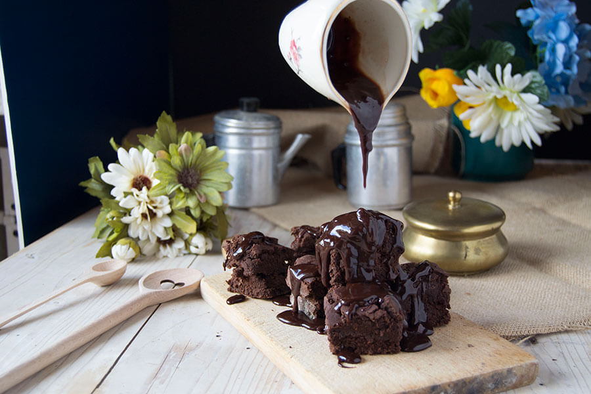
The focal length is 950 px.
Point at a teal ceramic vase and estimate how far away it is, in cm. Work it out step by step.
Location: (487, 157)
Endpoints: (453, 147), (530, 171)
Size in the image = √((530 − 453)² + (171 − 147)²) = 81 px
True size ≈ 12.6 cm
Depth = focal length × true size / size in the image = 950 × 12.6 / 81 = 147.8 cm
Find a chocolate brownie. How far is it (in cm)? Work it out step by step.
Location: (359, 248)
Endpoints: (318, 261), (401, 235)
Size in the image = √((401 − 318)² + (261 − 235)²) = 87 px
True size ≈ 8.7 cm
Depth = focal length × true size / size in the image = 950 × 8.7 / 87 = 95.0 cm
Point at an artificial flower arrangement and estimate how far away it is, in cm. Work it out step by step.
Location: (160, 195)
Endpoints: (93, 234), (222, 161)
Size in the image = √((222 − 93)² + (234 − 161)²) = 148 px
True size ≈ 18.4 cm
Depth = focal length × true size / size in the image = 950 × 18.4 / 148 = 118.1 cm
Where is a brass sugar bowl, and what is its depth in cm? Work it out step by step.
Location: (455, 234)
Endpoints: (406, 226), (507, 243)
Size in the image = √((507 − 406)² + (243 − 226)²) = 102 px
True size ≈ 11.9 cm
Depth = focal length × true size / size in the image = 950 × 11.9 / 102 = 110.8 cm
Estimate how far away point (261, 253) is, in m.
1.036
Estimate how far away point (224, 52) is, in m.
1.659
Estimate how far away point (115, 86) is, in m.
1.443
